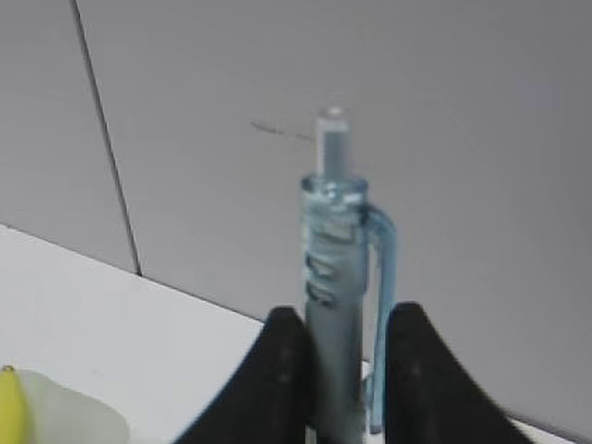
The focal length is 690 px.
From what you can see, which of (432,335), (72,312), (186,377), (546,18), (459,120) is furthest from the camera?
(72,312)

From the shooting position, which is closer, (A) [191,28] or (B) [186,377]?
(A) [191,28]

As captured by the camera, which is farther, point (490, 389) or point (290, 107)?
point (490, 389)

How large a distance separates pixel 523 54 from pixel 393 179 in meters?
0.094

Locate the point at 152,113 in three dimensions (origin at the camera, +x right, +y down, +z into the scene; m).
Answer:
(-0.080, -0.061, 0.397)

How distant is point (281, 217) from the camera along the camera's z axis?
1.290 ft

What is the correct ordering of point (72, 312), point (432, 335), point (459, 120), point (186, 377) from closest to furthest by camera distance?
point (432, 335)
point (459, 120)
point (186, 377)
point (72, 312)

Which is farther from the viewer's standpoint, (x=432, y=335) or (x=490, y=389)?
(x=490, y=389)

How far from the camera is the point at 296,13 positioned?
0.307 meters

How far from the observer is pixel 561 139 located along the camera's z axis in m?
0.275

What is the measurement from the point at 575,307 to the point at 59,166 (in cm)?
33.6

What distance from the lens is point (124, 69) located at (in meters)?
0.387

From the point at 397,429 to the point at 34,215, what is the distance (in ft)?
1.567

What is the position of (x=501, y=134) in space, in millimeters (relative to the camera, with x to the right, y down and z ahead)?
(87, -37, 288)

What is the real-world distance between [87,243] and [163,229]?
86 mm

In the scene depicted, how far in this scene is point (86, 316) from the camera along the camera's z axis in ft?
1.561

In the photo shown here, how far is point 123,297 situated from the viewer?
1.603ft

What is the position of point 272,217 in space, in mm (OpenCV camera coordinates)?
(-14, -3, 398)

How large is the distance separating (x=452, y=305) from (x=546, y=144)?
0.116 meters

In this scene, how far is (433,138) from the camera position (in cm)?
30.8

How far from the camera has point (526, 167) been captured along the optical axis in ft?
0.956

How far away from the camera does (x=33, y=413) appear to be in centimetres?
36.0

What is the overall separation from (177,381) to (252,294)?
2.75 inches
